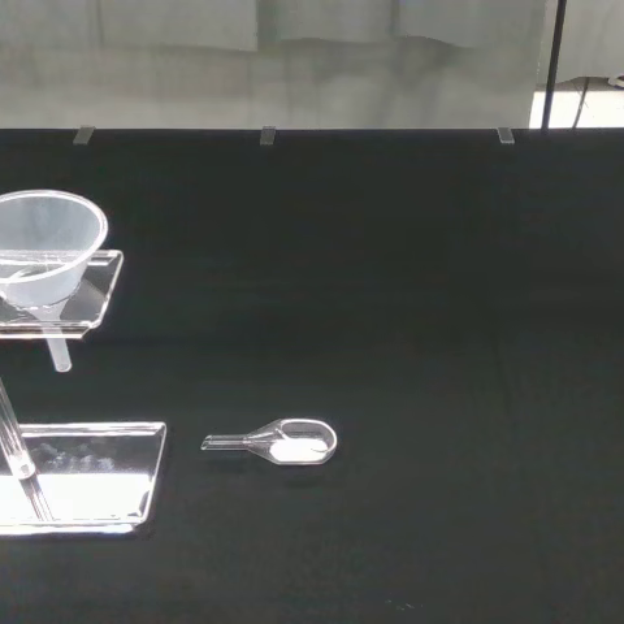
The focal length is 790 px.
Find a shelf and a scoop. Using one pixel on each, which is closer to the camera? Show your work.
Shelf: pixel (98, 294), depth ~ 48.8 cm
Scoop: pixel (278, 443), depth ~ 63.3 cm
Depths: 48.8 < 63.3
Closer: shelf
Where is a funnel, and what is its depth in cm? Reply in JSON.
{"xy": [30, 248], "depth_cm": 50.3}
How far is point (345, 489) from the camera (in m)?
0.609
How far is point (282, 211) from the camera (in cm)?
91.1
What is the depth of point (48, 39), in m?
1.252
